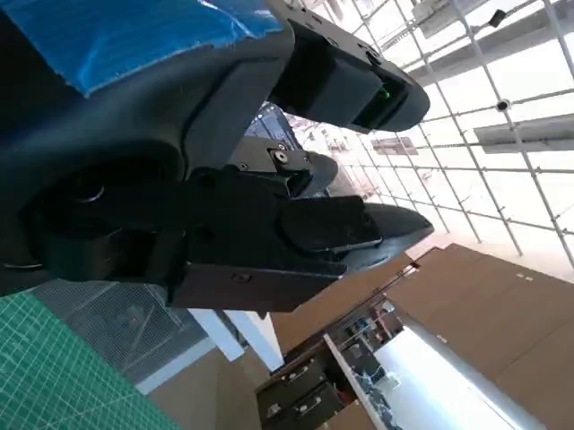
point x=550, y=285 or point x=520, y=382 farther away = point x=550, y=285
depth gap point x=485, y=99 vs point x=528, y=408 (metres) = 1.0
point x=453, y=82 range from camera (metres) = 2.8
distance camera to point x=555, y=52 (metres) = 2.0
